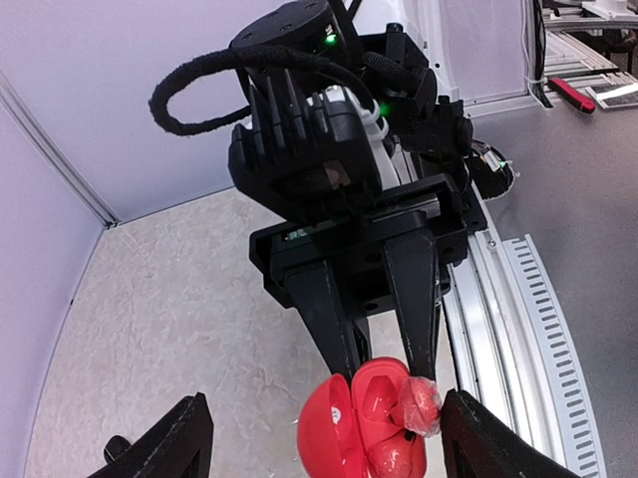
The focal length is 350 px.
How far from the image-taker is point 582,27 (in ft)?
2.31

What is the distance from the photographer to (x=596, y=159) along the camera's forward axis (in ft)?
1.35

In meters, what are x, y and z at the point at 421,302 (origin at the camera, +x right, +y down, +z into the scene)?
(0.037, 0.023, 0.126)

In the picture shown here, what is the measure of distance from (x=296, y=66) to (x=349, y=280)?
9.8cm

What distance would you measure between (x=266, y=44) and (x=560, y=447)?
38.6 centimetres

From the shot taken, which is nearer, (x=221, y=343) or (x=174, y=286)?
(x=221, y=343)

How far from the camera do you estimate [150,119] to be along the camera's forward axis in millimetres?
624

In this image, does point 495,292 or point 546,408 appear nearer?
point 546,408

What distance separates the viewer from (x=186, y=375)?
16.55 inches

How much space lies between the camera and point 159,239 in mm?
639

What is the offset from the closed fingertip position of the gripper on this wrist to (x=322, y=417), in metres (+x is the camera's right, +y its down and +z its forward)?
(-0.001, 0.003, 0.004)

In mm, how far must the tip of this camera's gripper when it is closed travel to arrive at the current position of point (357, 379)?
20

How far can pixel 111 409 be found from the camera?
416 mm

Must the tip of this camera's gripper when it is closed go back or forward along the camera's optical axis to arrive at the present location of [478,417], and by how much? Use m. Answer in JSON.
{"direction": "back", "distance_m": 0.020}

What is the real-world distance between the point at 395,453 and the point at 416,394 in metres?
0.02

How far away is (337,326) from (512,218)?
1.224ft

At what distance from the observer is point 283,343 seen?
41.0 centimetres

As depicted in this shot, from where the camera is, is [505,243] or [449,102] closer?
[449,102]

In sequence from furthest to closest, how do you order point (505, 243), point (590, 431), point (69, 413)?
1. point (69, 413)
2. point (505, 243)
3. point (590, 431)

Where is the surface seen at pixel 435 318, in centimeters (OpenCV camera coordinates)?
(4.3, 2.9, 12.6)

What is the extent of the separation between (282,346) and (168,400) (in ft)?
0.58

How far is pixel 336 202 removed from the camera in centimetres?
11.4

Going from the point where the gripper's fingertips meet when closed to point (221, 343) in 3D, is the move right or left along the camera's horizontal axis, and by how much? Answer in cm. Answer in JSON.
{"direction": "left", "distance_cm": 13.1}

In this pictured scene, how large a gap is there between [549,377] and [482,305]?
0.371 feet

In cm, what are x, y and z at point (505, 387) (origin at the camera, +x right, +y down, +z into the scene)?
(18.2, 14.5, 29.2)

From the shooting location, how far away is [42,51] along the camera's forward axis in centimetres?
47.3

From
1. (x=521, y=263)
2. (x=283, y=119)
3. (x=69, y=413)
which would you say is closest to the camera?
(x=283, y=119)
